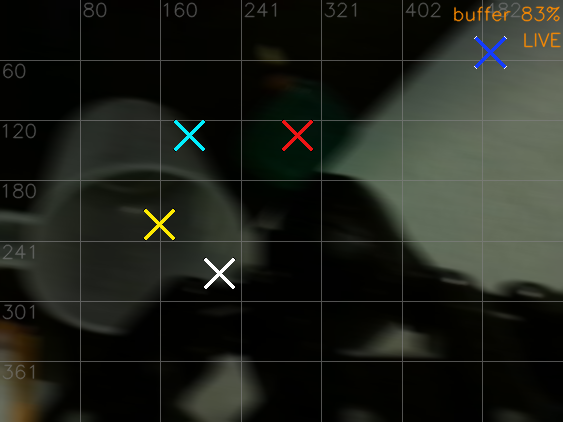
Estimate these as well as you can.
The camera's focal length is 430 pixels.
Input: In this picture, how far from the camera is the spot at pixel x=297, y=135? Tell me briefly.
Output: Somewhere near 37.2 cm.
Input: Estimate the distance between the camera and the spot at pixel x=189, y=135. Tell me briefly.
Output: It's roughly 29.6 cm from the lens.
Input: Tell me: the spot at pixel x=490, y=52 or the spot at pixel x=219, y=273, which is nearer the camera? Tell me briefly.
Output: The spot at pixel x=219, y=273 is closer to the camera.
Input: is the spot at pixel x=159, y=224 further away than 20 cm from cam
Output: Yep.
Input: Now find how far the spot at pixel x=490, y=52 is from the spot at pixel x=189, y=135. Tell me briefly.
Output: Looks like 26.8 cm.
